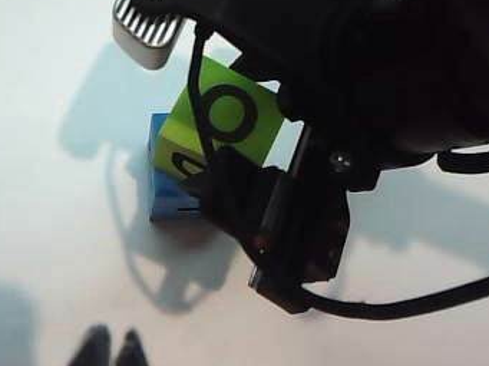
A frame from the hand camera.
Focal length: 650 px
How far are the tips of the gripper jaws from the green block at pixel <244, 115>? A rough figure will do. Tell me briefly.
Around 9 in, I'd say.
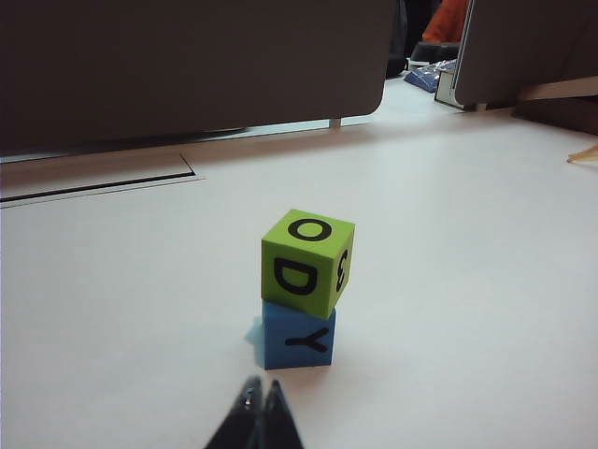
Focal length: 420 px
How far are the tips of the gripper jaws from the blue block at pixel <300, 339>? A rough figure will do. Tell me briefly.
Around 8 in, I'd say.
